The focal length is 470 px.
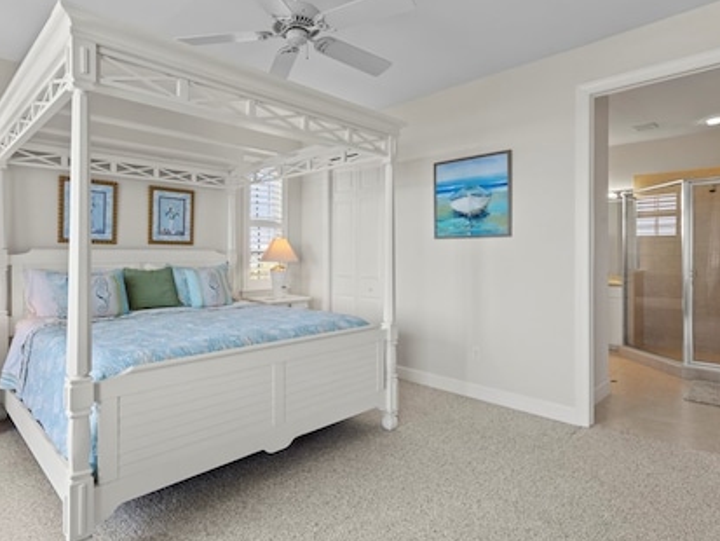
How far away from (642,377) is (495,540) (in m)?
3.81

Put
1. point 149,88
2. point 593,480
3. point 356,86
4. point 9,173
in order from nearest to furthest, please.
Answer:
point 149,88
point 593,480
point 9,173
point 356,86

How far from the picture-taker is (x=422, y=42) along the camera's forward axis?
11.2 feet

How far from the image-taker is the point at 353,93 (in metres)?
4.50

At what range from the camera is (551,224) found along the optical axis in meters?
3.80

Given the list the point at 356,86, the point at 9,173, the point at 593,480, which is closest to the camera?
the point at 593,480

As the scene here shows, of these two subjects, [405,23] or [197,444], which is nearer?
[197,444]

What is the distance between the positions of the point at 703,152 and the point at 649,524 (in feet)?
17.1

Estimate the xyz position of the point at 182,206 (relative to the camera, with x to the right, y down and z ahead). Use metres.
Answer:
(-1.79, -0.64, 4.50)

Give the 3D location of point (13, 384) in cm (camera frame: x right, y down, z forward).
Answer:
(-225, 74, 284)

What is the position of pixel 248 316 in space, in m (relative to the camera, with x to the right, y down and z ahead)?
(-0.82, 0.33, 3.31)

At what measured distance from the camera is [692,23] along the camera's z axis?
3.16 m

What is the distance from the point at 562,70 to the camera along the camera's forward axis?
372 cm

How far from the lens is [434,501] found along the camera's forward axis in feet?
8.04

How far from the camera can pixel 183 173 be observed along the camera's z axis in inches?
176

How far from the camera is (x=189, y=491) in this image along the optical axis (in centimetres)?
247

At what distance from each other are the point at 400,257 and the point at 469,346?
1.13 m

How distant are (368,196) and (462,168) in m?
1.12

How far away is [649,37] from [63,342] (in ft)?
13.7

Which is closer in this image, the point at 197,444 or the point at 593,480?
the point at 197,444

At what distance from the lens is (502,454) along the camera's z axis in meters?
3.06

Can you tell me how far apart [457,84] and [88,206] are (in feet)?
11.4

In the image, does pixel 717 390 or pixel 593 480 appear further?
pixel 717 390
